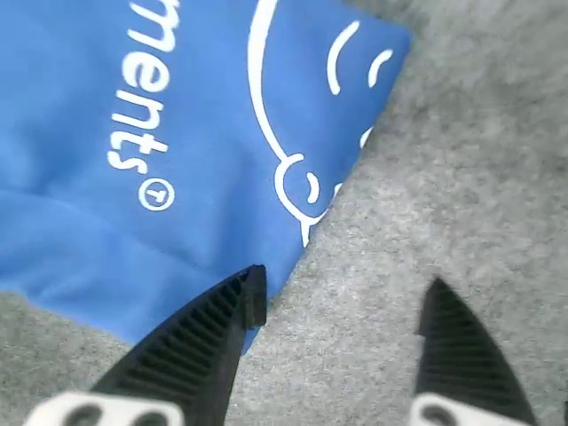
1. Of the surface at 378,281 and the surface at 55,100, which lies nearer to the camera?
the surface at 55,100
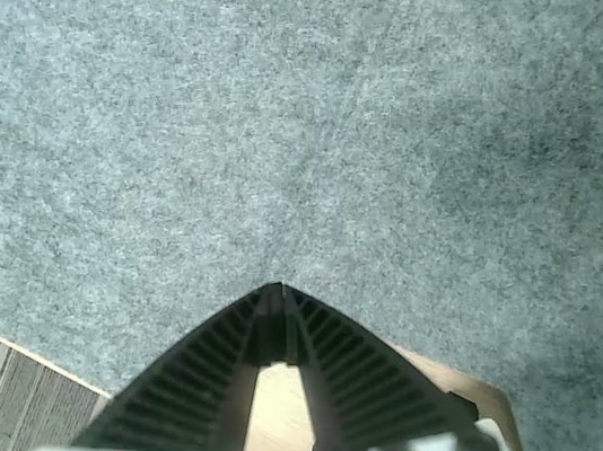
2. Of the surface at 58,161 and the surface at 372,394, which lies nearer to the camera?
the surface at 372,394
